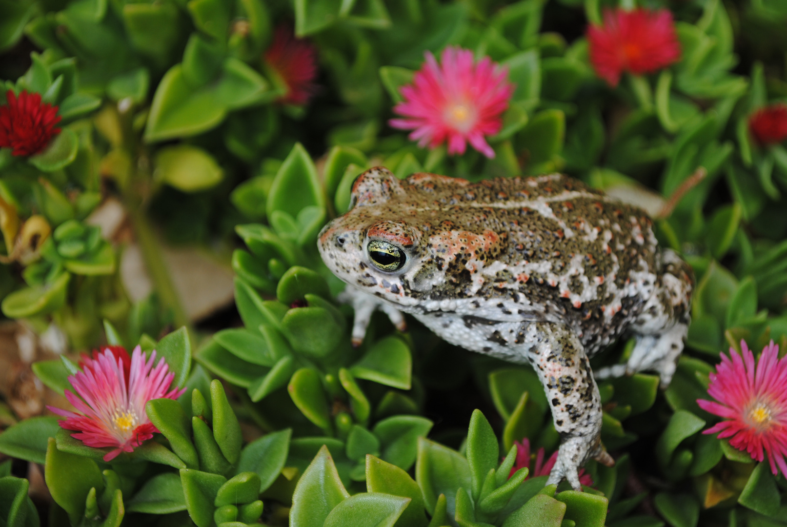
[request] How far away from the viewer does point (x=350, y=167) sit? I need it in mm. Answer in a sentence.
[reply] Its depth is about 144 mm.
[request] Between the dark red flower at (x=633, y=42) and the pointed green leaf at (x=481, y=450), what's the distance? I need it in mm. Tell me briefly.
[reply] Just about 102 mm.
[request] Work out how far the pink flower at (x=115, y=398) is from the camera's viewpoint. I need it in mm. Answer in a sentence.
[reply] The pink flower at (x=115, y=398) sits about 121 mm away.
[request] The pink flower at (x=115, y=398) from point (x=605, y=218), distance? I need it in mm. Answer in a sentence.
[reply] It comes to 87 mm.
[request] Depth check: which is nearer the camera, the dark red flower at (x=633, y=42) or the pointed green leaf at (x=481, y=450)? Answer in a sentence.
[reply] The closer one is the pointed green leaf.
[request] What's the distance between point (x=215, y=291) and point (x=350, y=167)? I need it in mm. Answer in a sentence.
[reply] The distance is about 53 mm.
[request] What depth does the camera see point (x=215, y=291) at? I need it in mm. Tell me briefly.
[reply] Maybe 179 mm.
